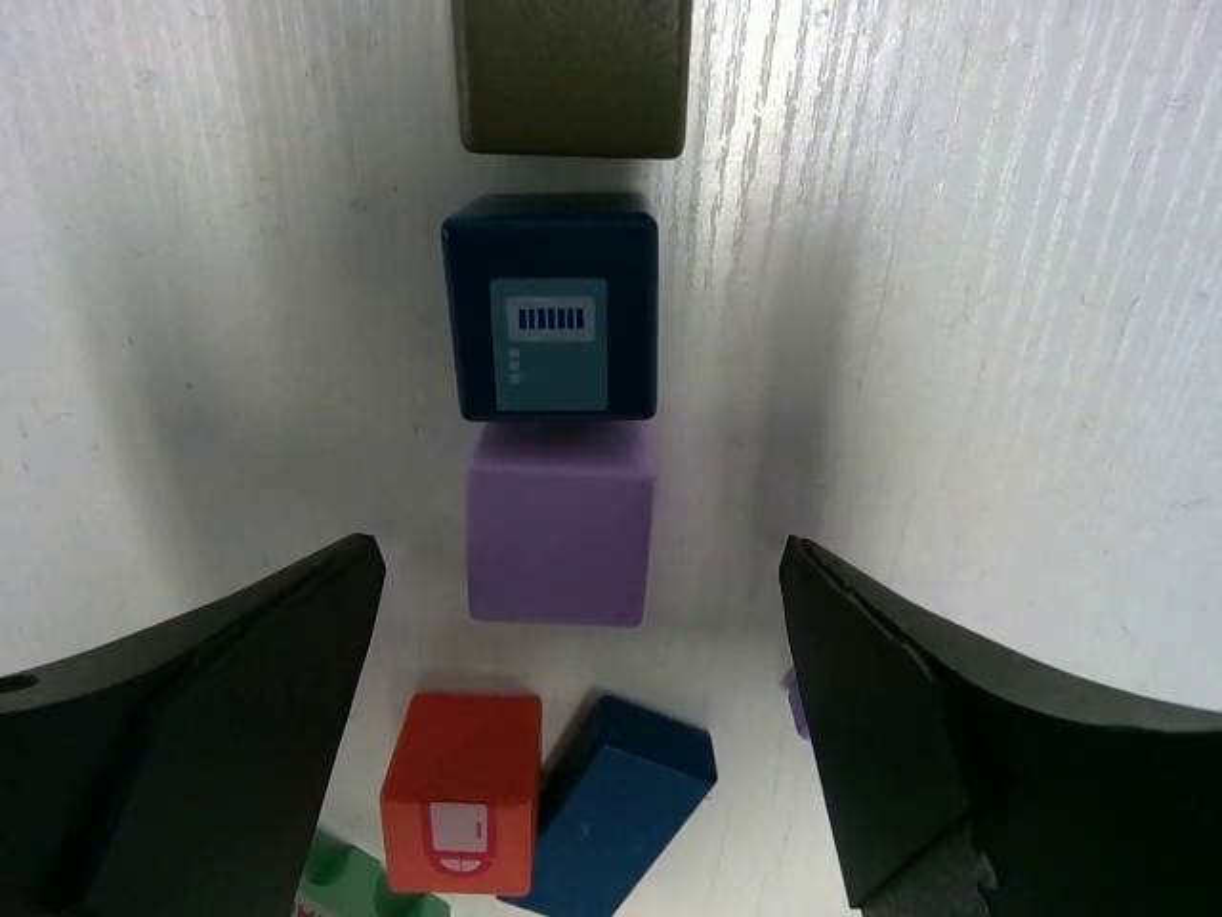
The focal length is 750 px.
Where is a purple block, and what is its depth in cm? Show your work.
Location: (558, 495)
Edges: (468, 524), (650, 524)
Span in pixels = 650 − 468 = 182 px
Actual span ≈ 2.9 cm
Distance from the camera = focal length × actual span ÷ span in pixels = 750 × 2.9 ÷ 182 = 12.0 cm
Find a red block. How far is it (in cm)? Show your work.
Location: (461, 791)
Edges: (382, 791), (537, 795)
Span in pixels = √((537 − 382)² + (795 − 791)²) = 155 px
Actual span ≈ 3.1 cm
Distance from the camera = focal length × actual span ÷ span in pixels = 750 × 3.1 ÷ 155 = 15.0 cm
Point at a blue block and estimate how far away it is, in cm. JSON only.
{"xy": [638, 768], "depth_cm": 16.3}
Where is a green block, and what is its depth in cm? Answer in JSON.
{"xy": [346, 879], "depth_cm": 18.6}
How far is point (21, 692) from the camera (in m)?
0.07
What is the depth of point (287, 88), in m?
0.12
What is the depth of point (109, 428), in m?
0.14
